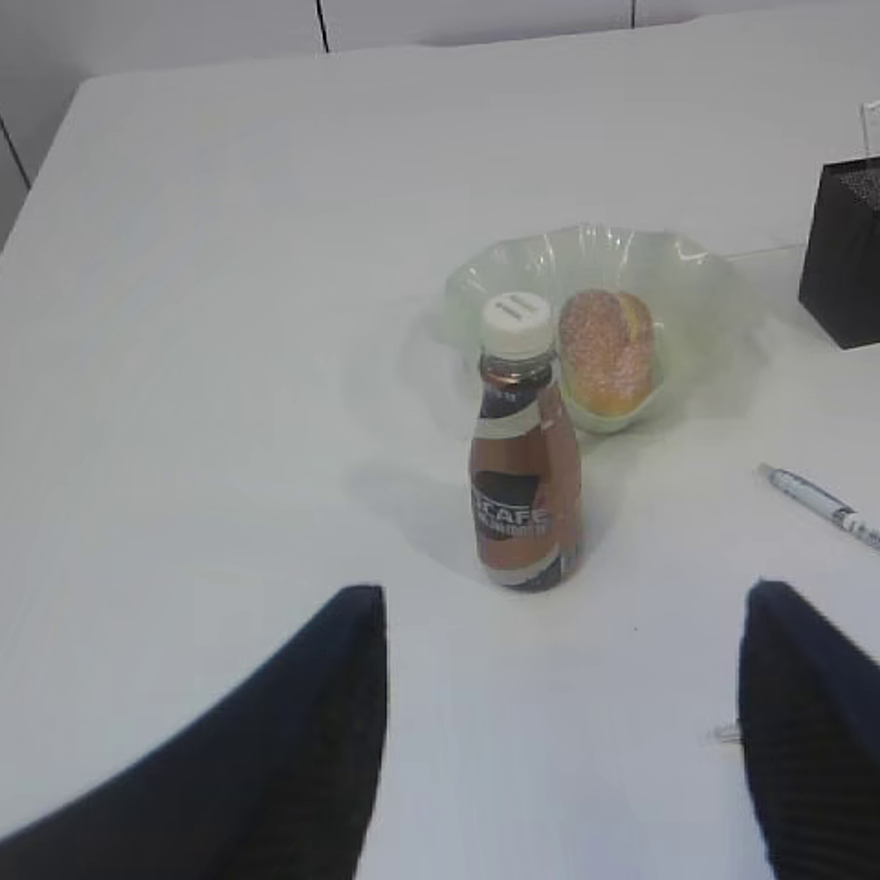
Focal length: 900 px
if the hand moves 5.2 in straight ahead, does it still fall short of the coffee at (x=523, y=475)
Yep.
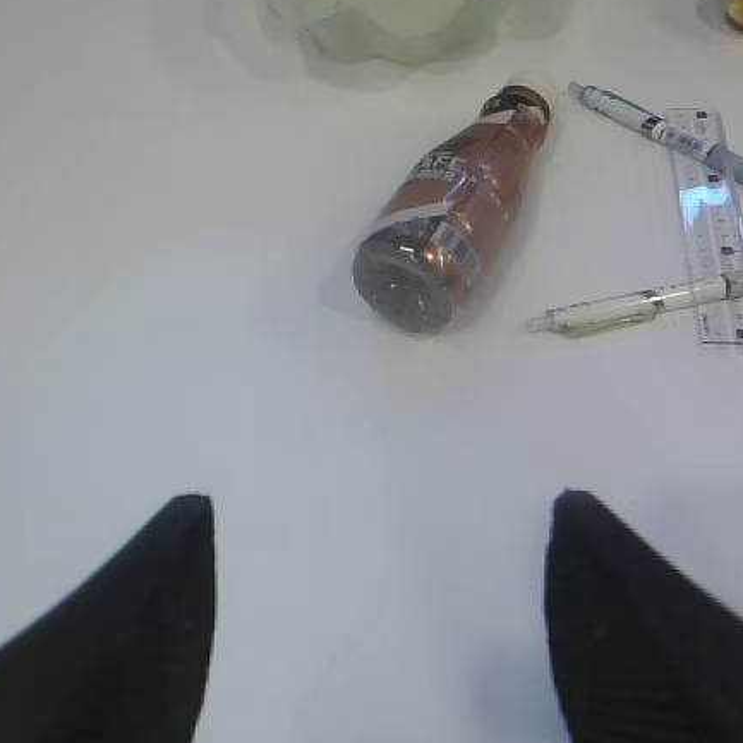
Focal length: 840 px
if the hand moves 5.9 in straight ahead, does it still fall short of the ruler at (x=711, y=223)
Yep.
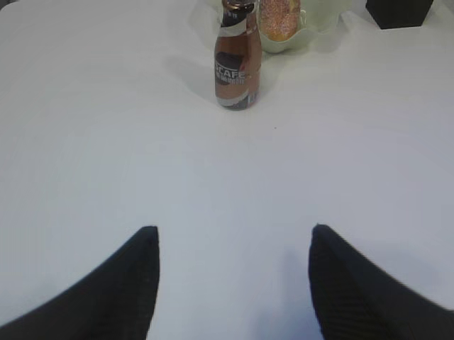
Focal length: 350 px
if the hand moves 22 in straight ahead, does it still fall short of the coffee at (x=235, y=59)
Nope.
